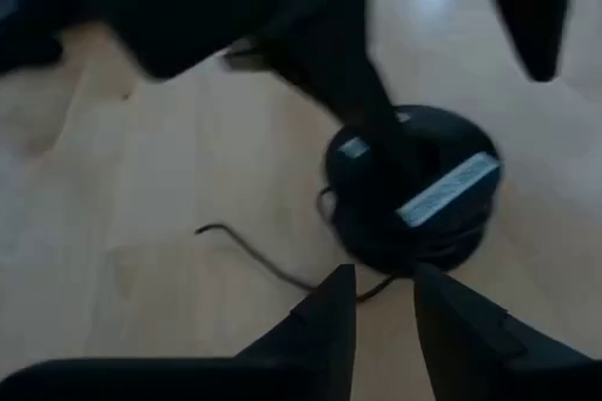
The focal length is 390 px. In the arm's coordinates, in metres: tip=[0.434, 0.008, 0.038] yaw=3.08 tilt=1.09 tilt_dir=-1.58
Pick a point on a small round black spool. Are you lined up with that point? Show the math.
Small round black spool: at (390, 245)
Where the gripper would land if lowered vertically: (389, 335)
Error right in the image ≈ 0.003 m
Error up in the image ≈ 0.024 m
Image right, in the arm's axes = (cos(yaw), sin(yaw)) = (cos(3.08), sin(3.08)) = (-0.998, 0.062)
Image up, in the arm's axes = (-sin(yaw), cos(yaw)) = (-0.062, -0.998)
Move = error right × image right + error up × image up = 0.003 × (-0.998, 0.062) + 0.024 × (-0.062, -0.998) = (-0.004, -0.024) m
Goal = tip + move = (0.434, 0.008) + (-0.004, -0.024) = (0.430, -0.016) m
Length of the move = √((-0.004)² + (-0.024)²) = 0.024 m
Lined up (within 0.02 m)? 0.024 ≥ 0.02, so no
